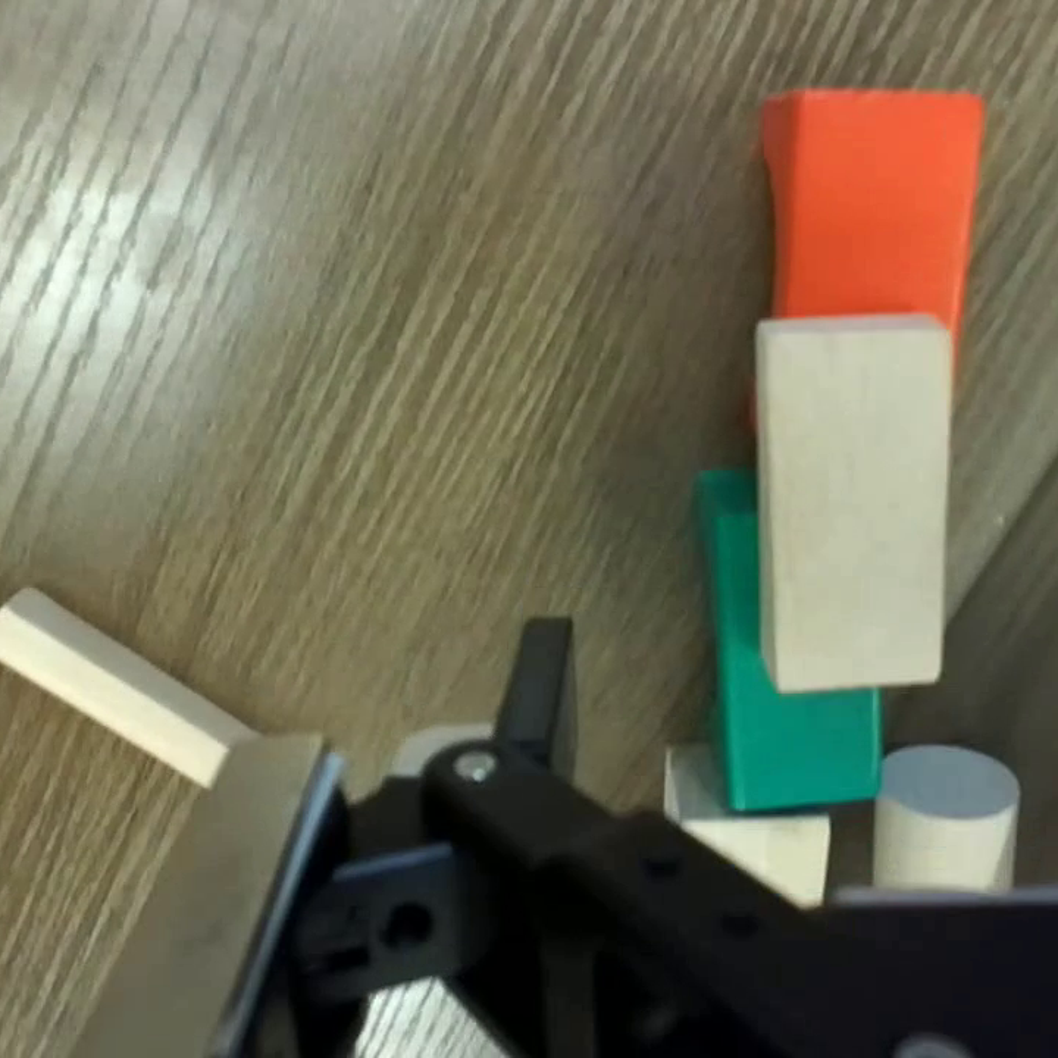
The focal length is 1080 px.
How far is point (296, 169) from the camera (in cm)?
18.6
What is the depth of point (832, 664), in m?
0.178
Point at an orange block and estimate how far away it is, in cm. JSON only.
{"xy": [877, 212], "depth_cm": 16.7}
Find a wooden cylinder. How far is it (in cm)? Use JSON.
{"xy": [947, 823], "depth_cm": 21.0}
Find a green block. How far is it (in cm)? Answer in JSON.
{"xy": [798, 754], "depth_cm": 20.1}
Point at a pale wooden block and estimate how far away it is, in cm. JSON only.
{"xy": [858, 501], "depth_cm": 17.1}
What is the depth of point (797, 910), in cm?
8.5
